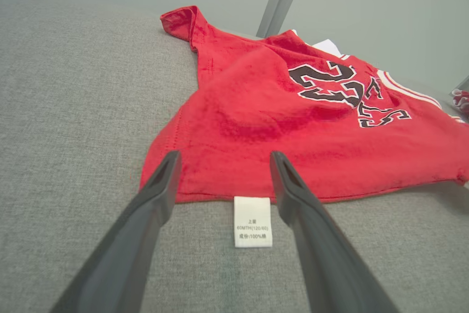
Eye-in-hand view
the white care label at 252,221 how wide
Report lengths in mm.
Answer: 26 millimeters.
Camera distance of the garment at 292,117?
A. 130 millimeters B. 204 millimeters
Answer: B.
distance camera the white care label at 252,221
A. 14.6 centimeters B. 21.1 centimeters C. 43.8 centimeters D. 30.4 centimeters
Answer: A.
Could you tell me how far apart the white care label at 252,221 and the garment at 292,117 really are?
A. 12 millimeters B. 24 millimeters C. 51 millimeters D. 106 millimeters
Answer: D.
